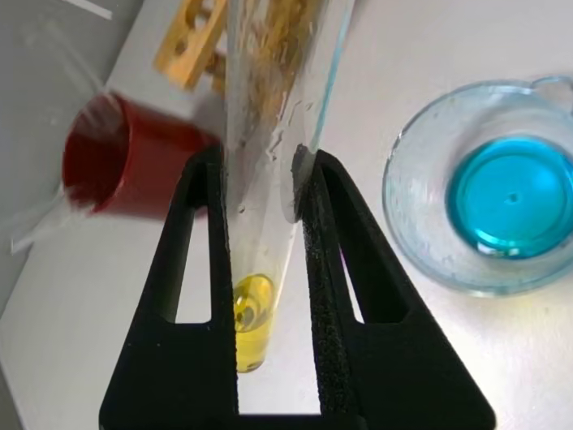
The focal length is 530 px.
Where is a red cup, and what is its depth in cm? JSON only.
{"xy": [132, 144], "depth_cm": 31.3}
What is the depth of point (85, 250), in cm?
49.9
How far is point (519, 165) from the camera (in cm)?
24.3
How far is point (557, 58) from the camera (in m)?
0.241
